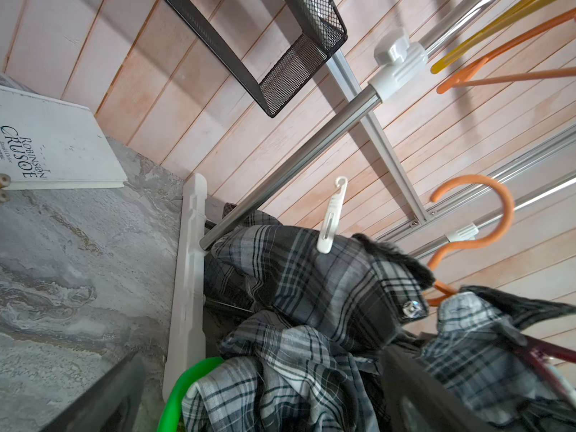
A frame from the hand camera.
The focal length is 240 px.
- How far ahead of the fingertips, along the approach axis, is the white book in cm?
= 27.0
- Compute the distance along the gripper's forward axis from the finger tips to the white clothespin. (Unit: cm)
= 13.8
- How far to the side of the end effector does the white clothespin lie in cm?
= right 6.3
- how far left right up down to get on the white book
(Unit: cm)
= left 28.5 and up 1.9
